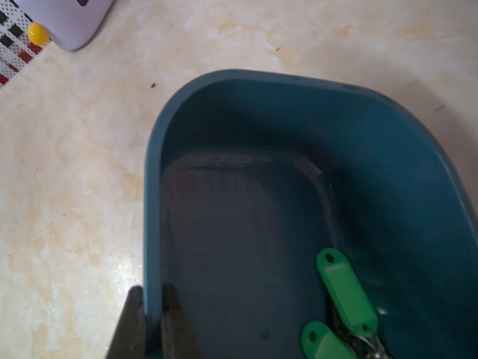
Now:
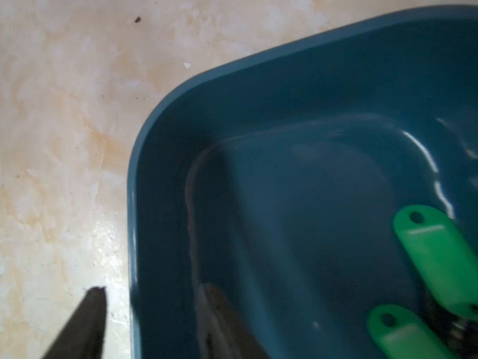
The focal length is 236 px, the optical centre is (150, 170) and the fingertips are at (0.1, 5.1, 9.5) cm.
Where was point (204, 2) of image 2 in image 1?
[202, 69]
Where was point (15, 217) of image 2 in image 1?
[63, 248]
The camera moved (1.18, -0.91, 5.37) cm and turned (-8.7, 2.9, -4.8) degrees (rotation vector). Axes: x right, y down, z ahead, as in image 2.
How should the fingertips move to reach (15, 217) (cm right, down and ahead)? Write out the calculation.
Match in image 1: (63, 248)
Lens distortion: small
Corrected for the turn = (63, 248) rotated by (8.7, -2.9, 4.8) degrees = (48, 203)
Parallax in x = 48 - 15 = 33 px
Pixels from centre = 48 - 150 = -102 px
Depth = (focal length × move right - pixels from centre × move ahead) / parallax = (236 × 1.18 - (-102) × 5.37) / 33 = (278.48 - (-547.74)) / 33 = 826.22 / 33 = 25.0 cm
Right of the camera ≈ -14.3 cm
Down from the camera ≈ 4.7 cm
From the fingertips = (right, down, depth) - fingertips = (-14.3, 4.7, 25.0) - (0.1, 5.1, 9.5) = (-14.4, -0.4, 15.5) cm
Would closing now pinch that exact spot? no
